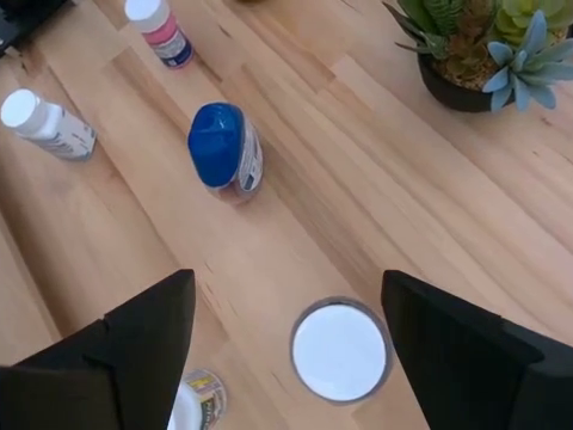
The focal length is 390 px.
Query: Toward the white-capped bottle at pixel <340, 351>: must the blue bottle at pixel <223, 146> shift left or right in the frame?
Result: right
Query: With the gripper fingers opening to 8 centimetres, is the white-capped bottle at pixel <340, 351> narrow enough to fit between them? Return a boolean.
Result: true
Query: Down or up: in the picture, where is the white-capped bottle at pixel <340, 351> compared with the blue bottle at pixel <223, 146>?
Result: down
